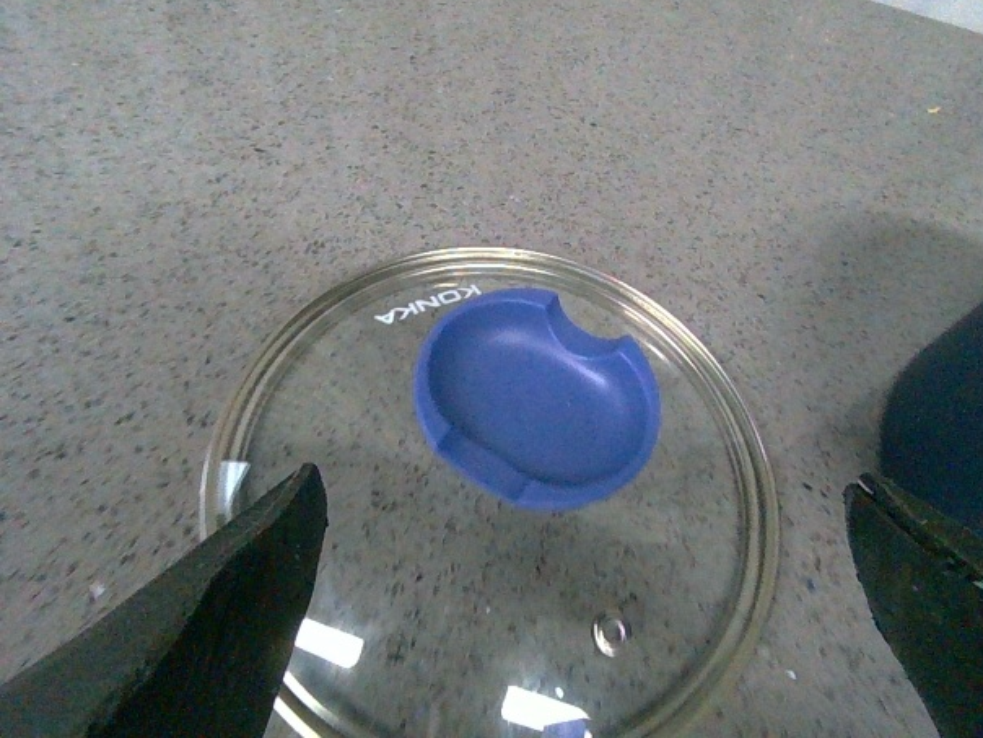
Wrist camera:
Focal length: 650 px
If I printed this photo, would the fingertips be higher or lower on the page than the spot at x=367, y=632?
The fingertips are higher in the photo.
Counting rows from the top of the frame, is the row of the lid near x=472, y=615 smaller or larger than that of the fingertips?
The row number is larger for the lid near x=472, y=615.
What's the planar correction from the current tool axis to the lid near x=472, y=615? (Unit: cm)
It's 2.1 cm to the left and 7.6 cm down.
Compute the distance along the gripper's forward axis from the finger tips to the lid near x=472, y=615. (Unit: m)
0.038 m or so.
